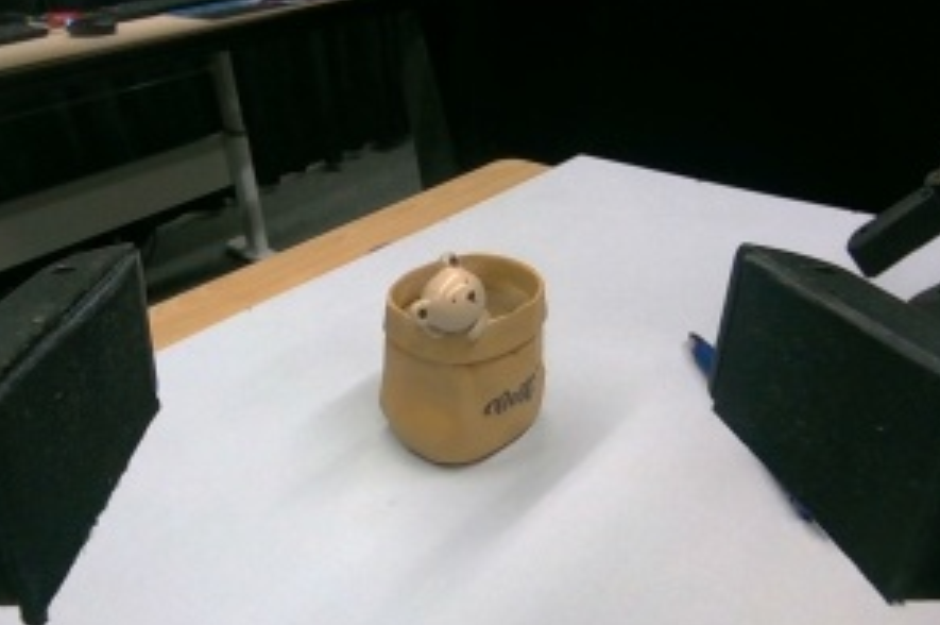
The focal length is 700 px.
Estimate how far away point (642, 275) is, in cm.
48.5
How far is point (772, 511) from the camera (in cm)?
29.7
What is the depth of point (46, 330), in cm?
7.8
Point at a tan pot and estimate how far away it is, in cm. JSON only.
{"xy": [463, 384], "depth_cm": 31.6}
